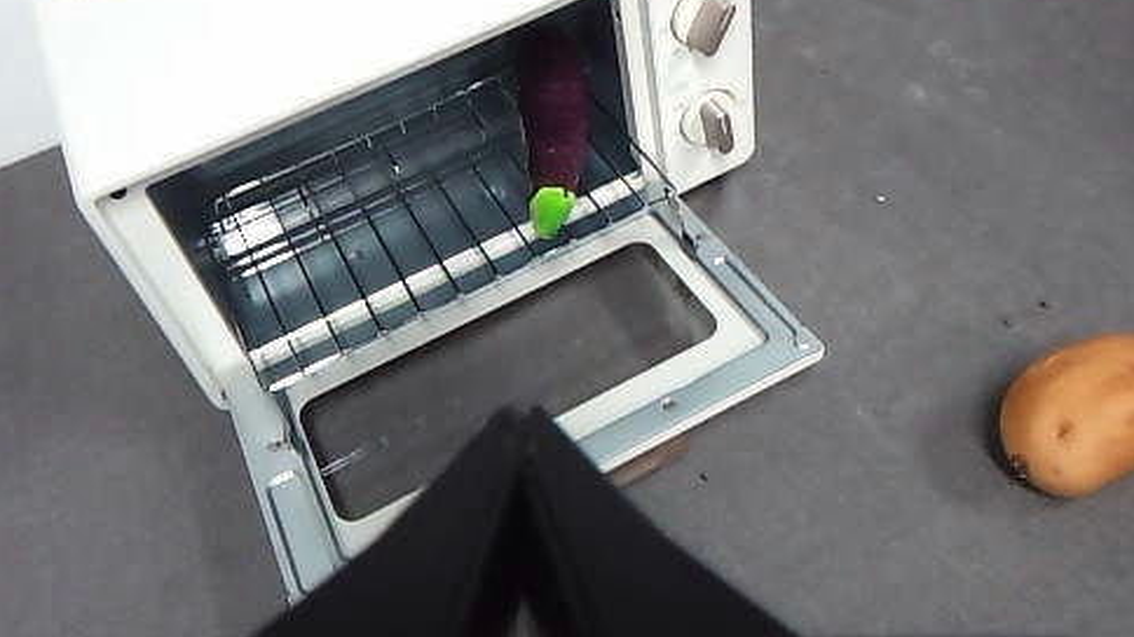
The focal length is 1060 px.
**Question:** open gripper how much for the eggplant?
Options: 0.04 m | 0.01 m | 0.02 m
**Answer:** 0.04 m

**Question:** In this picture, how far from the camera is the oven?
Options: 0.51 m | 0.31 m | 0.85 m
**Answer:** 0.51 m

